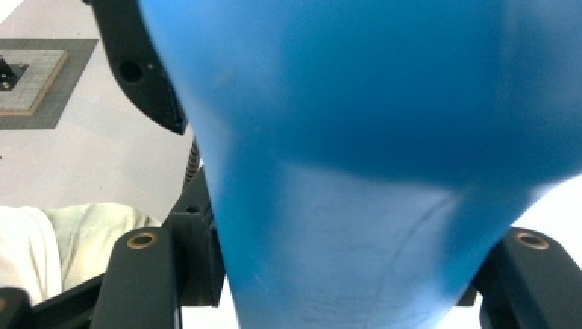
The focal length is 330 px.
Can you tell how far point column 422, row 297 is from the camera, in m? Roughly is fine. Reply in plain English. The distance from the camera to point column 422, row 297 is 0.07m.
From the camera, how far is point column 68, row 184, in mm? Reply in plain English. Point column 68, row 184 has a depth from the camera of 1032mm.
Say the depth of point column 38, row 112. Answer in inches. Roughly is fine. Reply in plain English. In camera coordinates, point column 38, row 112 has a depth of 48in.
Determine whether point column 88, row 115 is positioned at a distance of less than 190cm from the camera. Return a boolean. true
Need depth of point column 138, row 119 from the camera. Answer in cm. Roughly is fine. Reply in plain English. Point column 138, row 119 is at a depth of 124cm.
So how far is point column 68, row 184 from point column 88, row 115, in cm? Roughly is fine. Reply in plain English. A straight line from point column 68, row 184 to point column 88, row 115 would be 32cm long.
